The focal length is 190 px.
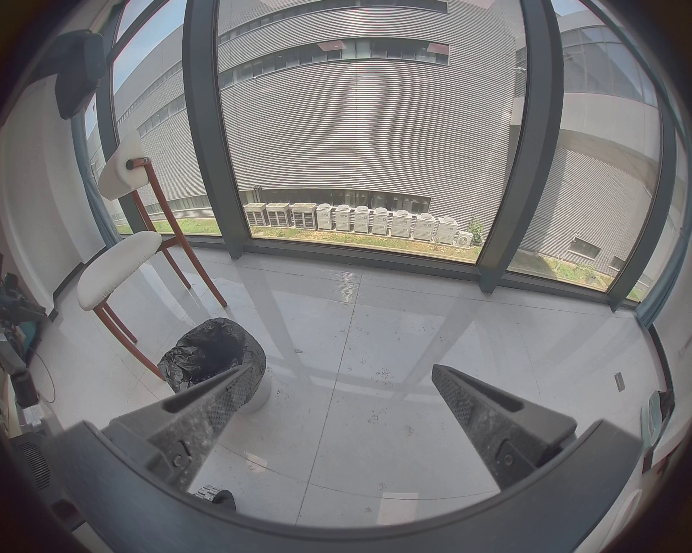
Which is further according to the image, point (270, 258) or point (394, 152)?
point (270, 258)

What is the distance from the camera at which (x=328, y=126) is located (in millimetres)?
666

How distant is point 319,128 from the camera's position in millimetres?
677

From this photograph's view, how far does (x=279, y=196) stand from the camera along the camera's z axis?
3.025 feet

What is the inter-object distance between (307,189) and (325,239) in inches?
11.72

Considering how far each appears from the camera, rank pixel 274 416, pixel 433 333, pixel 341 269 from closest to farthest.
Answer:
pixel 274 416 → pixel 433 333 → pixel 341 269

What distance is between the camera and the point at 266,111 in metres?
0.639

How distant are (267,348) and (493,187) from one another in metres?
1.161

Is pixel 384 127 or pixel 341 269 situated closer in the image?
pixel 384 127

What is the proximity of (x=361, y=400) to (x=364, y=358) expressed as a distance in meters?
0.145

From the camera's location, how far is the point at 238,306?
0.785m

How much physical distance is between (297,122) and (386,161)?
43.6 centimetres

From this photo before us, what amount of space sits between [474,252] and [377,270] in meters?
0.527

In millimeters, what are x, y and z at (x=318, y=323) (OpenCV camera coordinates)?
(-108, 185, 734)

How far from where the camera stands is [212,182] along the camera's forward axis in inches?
29.39

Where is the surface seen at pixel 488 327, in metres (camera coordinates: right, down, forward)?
(0.619, 0.219, 0.669)

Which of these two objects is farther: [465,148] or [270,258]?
[270,258]

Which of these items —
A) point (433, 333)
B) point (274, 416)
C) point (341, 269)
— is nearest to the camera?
point (274, 416)

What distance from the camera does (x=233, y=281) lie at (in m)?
0.911

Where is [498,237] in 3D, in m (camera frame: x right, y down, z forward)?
(0.687, -0.175, 0.681)

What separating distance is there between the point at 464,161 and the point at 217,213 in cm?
123.3

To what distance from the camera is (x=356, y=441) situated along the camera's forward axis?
42.2 centimetres

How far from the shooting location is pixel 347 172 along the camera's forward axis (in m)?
0.793
